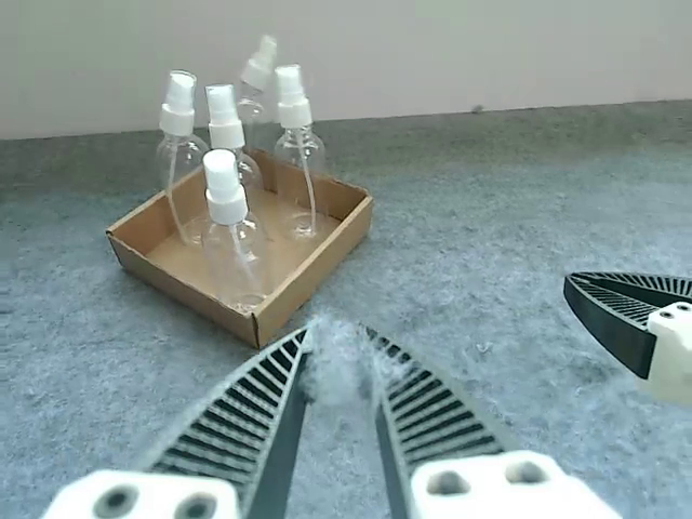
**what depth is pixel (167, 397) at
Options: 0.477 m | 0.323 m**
0.323 m

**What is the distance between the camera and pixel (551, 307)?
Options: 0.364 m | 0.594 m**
0.364 m

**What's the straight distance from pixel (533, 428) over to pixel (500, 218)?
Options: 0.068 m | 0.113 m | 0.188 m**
0.188 m

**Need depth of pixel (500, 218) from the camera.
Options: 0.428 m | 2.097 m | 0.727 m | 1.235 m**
0.428 m

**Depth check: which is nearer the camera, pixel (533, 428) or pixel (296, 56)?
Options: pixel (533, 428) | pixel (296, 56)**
pixel (533, 428)

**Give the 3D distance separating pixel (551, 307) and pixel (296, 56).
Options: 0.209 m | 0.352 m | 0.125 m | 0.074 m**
0.352 m

